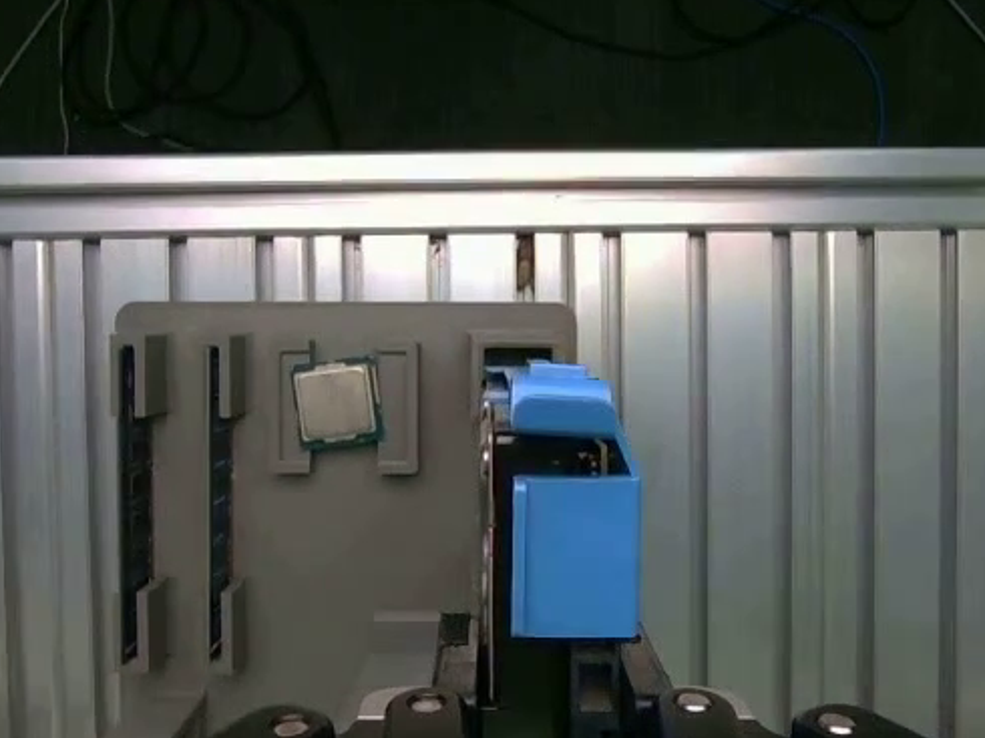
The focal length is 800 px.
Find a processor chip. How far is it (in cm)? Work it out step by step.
Pixel: (338, 407)
Edge pixels: (333, 360), (341, 444)
Apparent size = √((341 - 333)² + (444 - 360)²) = 84 px
Actual size ≈ 3.7 cm
Distance = focal length · actual size / apparent size = 800 · 3.7 / 84 = 35.2 cm
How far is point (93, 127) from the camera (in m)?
1.200
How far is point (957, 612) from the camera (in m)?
0.373
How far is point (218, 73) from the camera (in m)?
1.197
